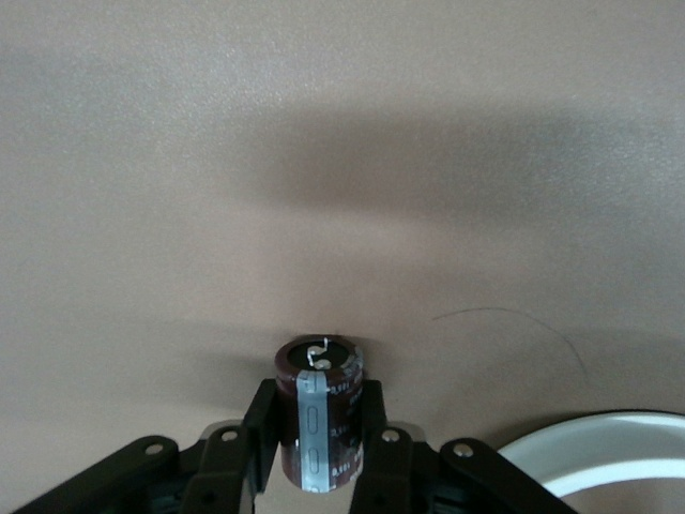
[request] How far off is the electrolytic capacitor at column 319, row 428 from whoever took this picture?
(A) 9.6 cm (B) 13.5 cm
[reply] B
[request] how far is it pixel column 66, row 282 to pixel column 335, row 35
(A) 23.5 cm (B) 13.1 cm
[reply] B
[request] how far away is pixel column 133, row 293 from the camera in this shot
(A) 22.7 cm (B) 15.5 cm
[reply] B
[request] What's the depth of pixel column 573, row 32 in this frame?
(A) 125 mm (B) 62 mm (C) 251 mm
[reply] A
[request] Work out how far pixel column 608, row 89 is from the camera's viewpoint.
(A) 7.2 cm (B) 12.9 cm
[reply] B
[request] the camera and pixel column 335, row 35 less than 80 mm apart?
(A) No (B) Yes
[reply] A
